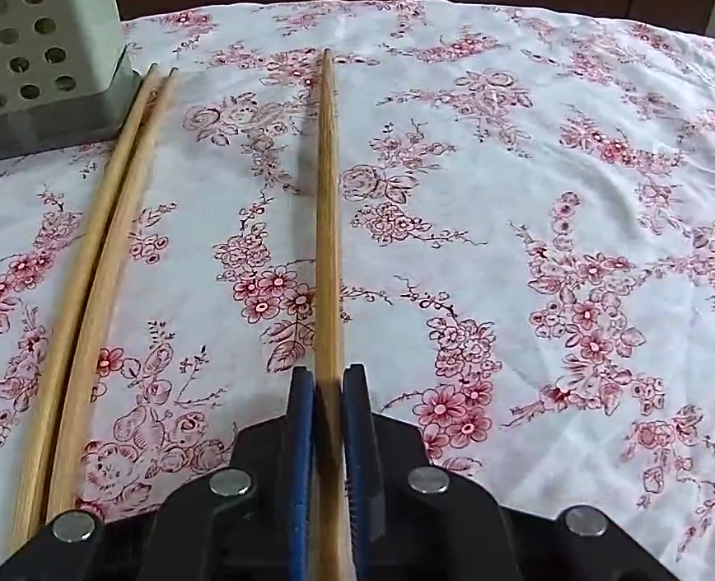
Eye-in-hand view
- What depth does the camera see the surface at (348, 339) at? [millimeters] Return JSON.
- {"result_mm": 144}
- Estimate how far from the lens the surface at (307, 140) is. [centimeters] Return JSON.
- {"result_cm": 19.9}
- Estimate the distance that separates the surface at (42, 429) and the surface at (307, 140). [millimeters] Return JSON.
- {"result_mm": 146}
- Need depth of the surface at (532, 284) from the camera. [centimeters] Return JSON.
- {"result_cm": 15.7}
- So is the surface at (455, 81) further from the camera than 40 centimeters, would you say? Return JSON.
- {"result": false}
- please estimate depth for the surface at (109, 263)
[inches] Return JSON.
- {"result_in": 6.0}
